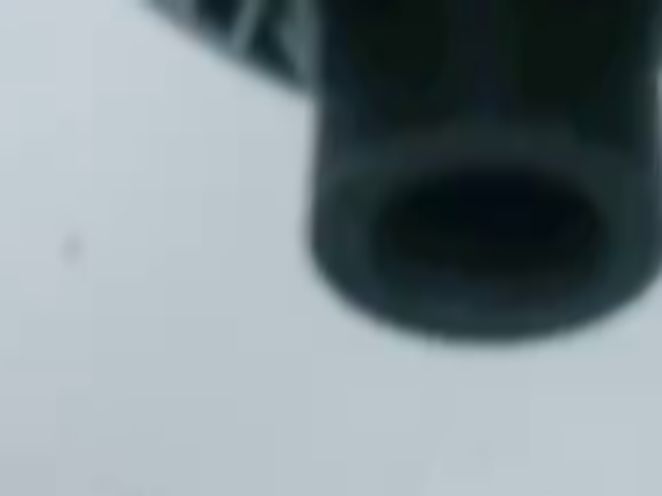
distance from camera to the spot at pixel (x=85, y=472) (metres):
0.245
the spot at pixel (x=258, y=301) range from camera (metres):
0.248
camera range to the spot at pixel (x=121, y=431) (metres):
0.245
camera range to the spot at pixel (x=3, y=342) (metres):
0.242
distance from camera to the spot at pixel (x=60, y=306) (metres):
0.243
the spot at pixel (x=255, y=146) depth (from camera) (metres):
0.246
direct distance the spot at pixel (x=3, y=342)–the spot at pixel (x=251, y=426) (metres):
0.060
